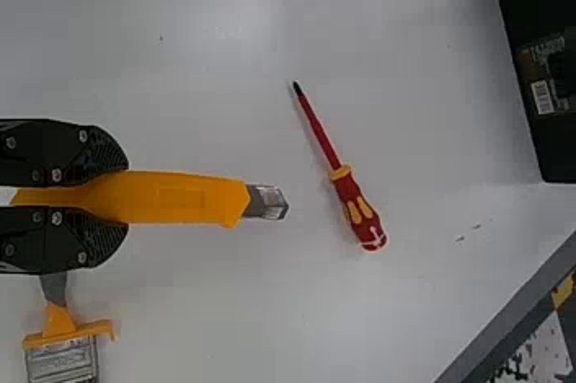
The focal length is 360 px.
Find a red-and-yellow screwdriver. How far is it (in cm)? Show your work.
Pixel: (363, 215)
Endpoints: (295, 81), (378, 247)
Apparent size = sqrt((378 - 295)^2 + (247 - 81)^2) = 186 px
Real size ≈ 19.6 cm
Distance from the camera = focal length * real size / apparent size = 360 * 19.6 / 186 = 37.9 cm
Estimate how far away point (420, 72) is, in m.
0.446
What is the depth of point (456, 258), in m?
0.476
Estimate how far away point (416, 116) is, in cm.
44.4
